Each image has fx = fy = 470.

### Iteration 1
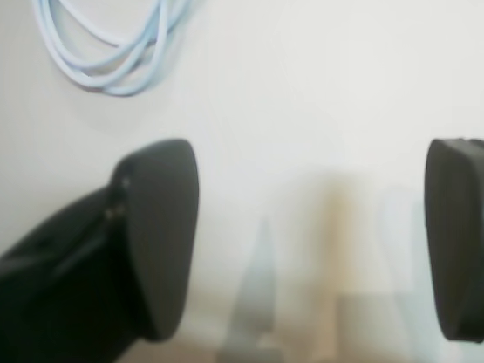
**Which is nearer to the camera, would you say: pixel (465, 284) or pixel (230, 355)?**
pixel (465, 284)

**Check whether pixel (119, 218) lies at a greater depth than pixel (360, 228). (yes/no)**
no

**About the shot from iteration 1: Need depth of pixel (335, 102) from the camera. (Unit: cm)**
18.7 centimetres

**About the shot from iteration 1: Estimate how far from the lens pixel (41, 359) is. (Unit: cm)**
7.3 centimetres


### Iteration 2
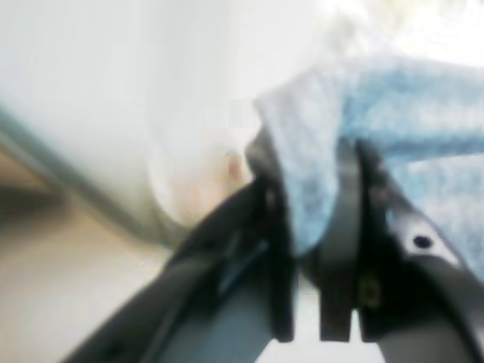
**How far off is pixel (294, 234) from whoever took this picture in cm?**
9.7 centimetres

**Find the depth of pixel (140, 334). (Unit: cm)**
6.7 centimetres


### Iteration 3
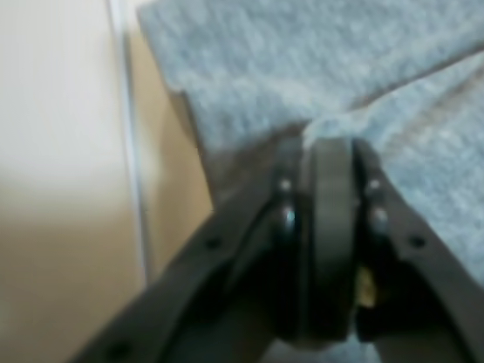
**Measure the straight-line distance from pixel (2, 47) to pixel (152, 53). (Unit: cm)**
6.6 centimetres

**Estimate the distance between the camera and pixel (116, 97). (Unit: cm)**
19.8 centimetres

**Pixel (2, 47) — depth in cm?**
21.3 centimetres

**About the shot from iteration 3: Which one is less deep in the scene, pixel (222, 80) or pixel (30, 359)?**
pixel (222, 80)

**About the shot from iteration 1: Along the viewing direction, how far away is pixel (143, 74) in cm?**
23.6 centimetres

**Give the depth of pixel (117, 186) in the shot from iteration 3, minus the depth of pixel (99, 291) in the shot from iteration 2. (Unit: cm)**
-22.1 centimetres

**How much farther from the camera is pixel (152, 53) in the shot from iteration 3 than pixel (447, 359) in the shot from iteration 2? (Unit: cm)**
12.6 centimetres

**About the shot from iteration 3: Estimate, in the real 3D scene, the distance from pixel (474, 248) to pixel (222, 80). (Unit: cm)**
10.5 centimetres

